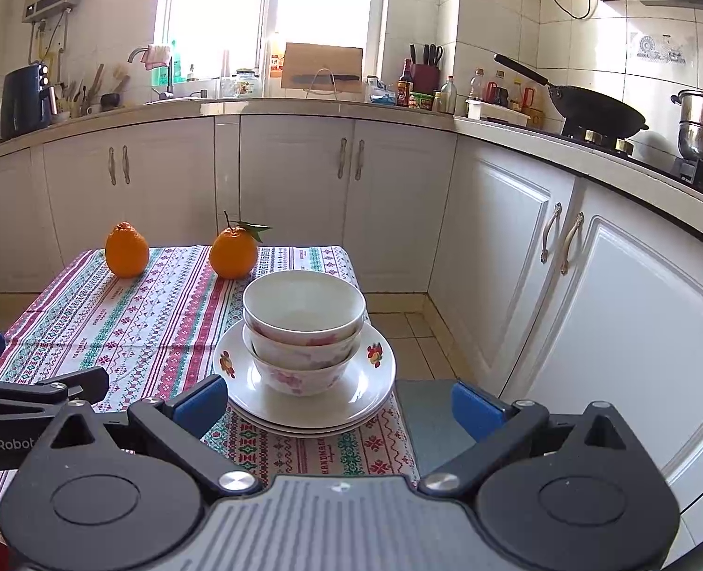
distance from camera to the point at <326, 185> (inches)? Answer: 46.6
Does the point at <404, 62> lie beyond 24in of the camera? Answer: Yes.
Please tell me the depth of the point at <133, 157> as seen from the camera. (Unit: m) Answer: 0.999
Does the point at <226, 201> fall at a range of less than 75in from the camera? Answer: Yes.
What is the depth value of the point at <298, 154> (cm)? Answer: 111.4
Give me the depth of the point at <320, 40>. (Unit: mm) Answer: 1382
